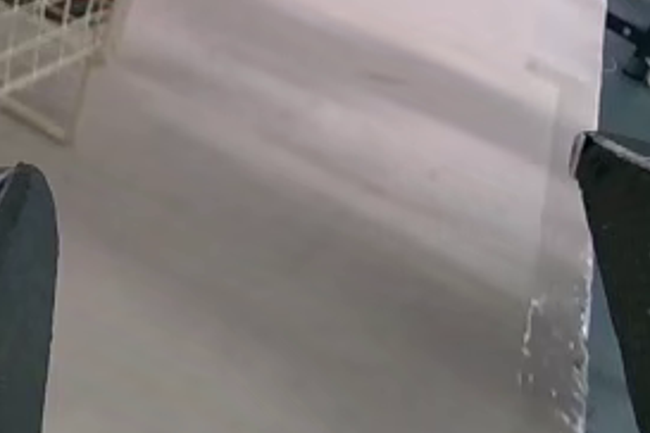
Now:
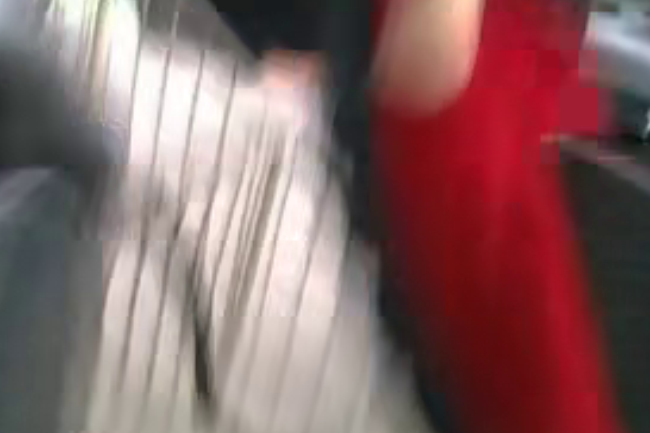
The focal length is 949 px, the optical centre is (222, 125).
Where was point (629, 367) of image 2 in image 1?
on the gripper
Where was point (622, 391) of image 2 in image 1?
on the gripper
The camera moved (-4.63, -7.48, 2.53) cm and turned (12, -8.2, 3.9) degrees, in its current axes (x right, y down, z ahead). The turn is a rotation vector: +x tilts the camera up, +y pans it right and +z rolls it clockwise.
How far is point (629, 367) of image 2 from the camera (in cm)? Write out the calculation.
In image 1: it moves with the camera, so can't triangulate
Estimated depth ~ 8.5 cm
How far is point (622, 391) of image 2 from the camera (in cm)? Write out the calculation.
In image 1: it moves with the camera, so can't triangulate
Estimated depth ~ 8.7 cm
